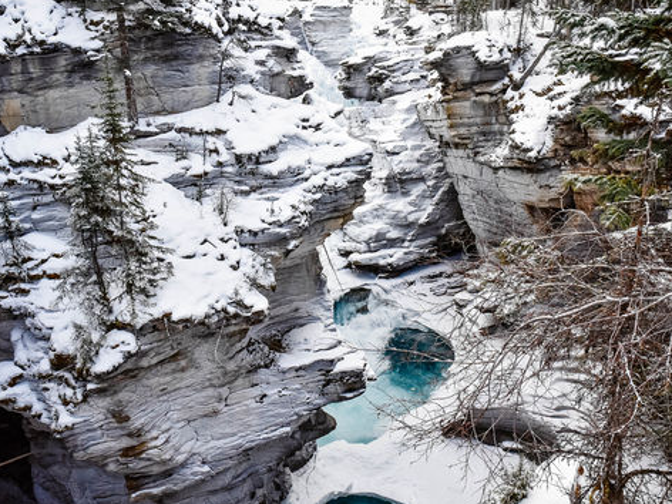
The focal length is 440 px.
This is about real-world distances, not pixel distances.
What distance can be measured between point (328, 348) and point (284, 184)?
15.3 feet

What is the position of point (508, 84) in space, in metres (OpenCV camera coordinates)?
(8.07, -7.76, 20.51)

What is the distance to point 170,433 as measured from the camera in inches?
386

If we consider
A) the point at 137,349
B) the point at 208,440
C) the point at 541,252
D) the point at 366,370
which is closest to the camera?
the point at 541,252

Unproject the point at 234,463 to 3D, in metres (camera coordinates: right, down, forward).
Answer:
(-2.53, 5.30, 11.10)

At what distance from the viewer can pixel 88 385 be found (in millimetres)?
8770

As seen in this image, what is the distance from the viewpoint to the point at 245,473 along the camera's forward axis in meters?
11.7

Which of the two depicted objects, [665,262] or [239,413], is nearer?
[665,262]

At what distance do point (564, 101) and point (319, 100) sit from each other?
10.2 m

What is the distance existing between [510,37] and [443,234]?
13880 mm

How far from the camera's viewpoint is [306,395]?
11851mm

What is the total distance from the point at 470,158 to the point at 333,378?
14298 mm

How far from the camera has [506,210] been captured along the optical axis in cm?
2091

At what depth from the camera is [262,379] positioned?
11.4 metres

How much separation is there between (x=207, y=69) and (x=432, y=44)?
2186 centimetres

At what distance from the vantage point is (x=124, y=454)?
369 inches

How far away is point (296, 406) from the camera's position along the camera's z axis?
38.4ft

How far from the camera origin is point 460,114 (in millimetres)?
21522

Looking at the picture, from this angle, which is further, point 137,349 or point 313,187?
point 313,187

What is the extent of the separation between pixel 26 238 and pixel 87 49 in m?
5.33

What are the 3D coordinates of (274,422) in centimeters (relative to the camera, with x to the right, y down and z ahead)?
(-158, 441, 1146)

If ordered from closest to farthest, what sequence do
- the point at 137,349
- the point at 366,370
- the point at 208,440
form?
the point at 137,349 → the point at 208,440 → the point at 366,370
